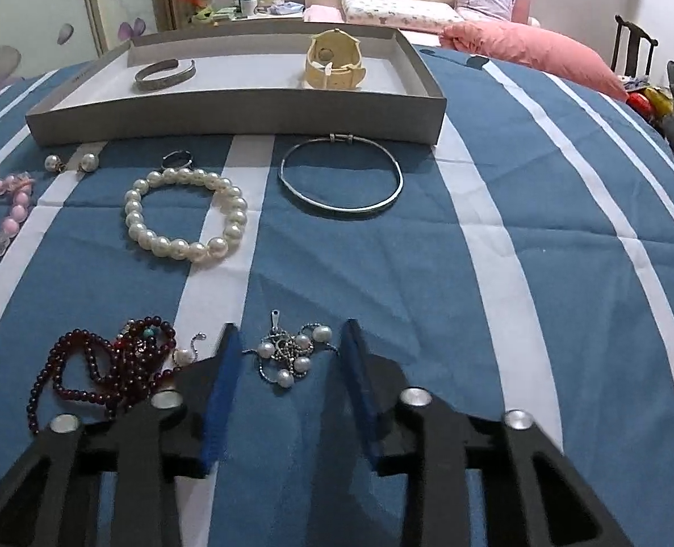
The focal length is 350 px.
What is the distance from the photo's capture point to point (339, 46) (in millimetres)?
273

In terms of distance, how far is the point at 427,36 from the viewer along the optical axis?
1.390 m

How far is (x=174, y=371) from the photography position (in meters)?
0.114

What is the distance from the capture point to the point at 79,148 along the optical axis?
20.3cm

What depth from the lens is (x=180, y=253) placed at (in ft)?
0.476

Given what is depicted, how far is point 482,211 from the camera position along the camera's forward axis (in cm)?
18.2

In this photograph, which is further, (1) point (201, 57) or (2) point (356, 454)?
(1) point (201, 57)

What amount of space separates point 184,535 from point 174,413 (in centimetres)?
5.7

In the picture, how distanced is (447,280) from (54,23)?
1.534 metres

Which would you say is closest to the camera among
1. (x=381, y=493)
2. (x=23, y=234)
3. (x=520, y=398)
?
(x=381, y=493)

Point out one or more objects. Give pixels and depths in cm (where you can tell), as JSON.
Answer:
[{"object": "silver cuff", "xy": [166, 74]}, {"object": "grey tray", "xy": [235, 121], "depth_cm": 20.2}, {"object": "white pearl bracelet", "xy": [133, 218]}, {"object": "ring", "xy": [177, 156]}, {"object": "cream bangle", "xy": [335, 59]}, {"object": "thin metal bangle", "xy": [339, 209]}]

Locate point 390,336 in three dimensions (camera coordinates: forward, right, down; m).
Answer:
(0.134, 0.021, 0.024)

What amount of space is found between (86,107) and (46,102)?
85mm

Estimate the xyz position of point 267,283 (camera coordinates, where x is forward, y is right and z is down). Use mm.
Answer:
(145, -29, 4)

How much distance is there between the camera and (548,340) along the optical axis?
13.5 centimetres

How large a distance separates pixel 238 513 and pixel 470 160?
227 mm

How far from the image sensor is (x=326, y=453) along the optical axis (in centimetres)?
10.7

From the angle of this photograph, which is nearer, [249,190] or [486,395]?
[486,395]
